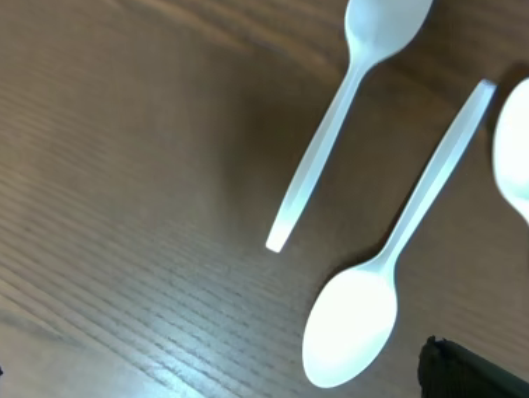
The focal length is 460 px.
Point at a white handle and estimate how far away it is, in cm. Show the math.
Pixel: (445, 159)
Endpoints: (384, 262), (489, 83)
Size in pixels = sqrt((489 - 384)^2 + (262 - 83)^2) = 208 px
Physical size ≈ 10.2 cm
Depth = focal length * physical size / size in pixels = 460 * 10.2 / 208 = 22.6 cm
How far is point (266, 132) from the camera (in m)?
0.237
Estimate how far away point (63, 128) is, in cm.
25.5
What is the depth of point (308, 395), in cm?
22.8
